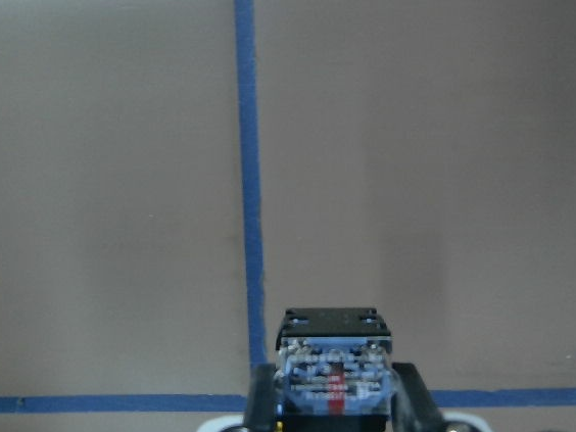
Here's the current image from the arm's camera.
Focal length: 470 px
estimated depth of the surface at (58, 135): 26.3 centimetres
Euclidean the surface at (220, 335)–the surface at (62, 251): 9.9 centimetres
the surface at (233, 6) camera depth: 25.2 centimetres
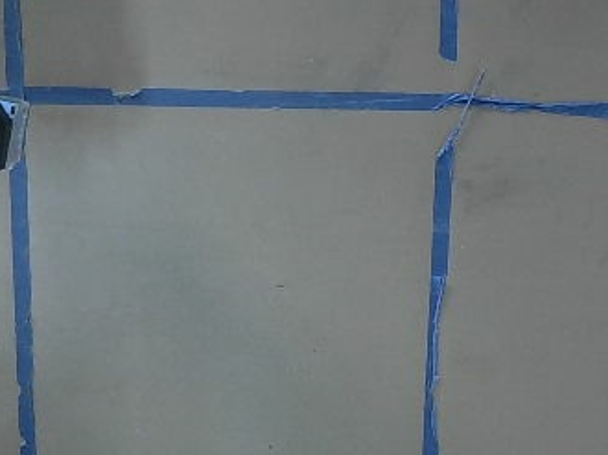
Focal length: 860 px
estimated depth of the surface at (262, 21): 47.3 centimetres
Euclidean the surface at (443, 360)–the surface at (384, 4): 20.9 centimetres
the surface at (319, 238) camera depth: 49.5 centimetres
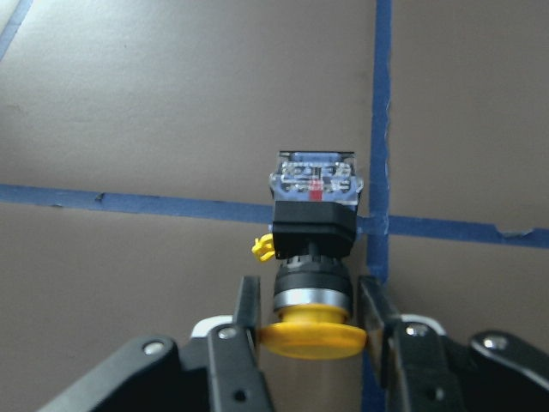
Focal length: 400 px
estimated depth of the surface at (119, 124): 22.1 centimetres
Euclidean the surface at (119, 124)–the surface at (67, 314): 10.3 centimetres
the surface at (172, 175) camera depth: 20.5 centimetres
